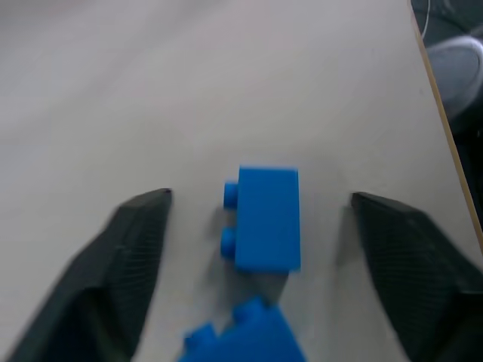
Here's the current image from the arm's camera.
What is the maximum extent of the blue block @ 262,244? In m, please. Around 0.03 metres.
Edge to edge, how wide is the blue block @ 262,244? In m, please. Around 0.02 metres.
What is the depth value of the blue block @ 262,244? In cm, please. Around 8 centimetres.
